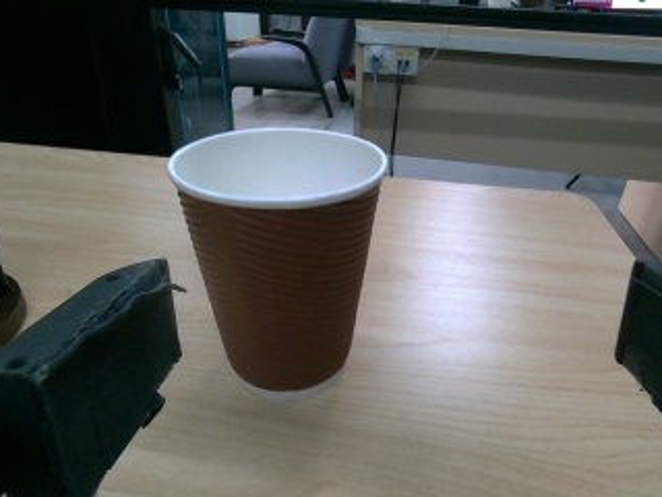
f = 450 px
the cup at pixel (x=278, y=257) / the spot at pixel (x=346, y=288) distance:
0.039 metres.
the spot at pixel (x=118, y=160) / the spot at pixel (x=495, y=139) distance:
1.245 metres.
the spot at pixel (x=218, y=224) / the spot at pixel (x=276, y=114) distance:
3.295 metres.
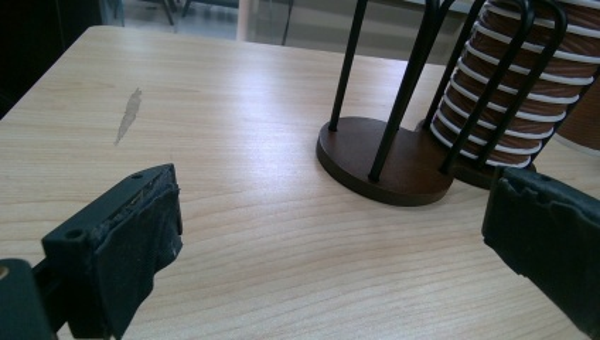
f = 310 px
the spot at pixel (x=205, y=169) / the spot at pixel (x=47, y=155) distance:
0.093 metres.
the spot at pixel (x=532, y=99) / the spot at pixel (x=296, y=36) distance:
1.461 metres.
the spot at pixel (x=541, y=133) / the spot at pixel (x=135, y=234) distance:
0.272 metres.
